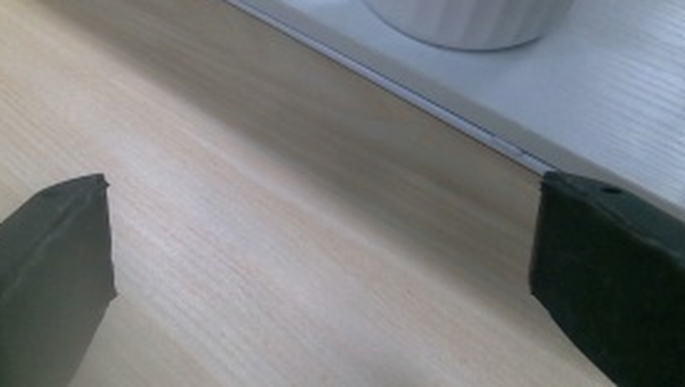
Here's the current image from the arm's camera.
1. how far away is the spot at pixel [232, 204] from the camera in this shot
167 mm
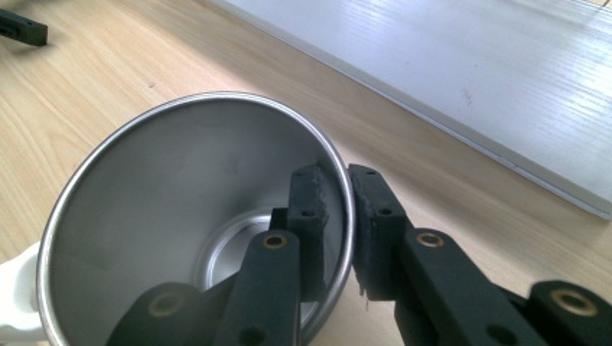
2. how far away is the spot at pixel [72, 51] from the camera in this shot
284 mm
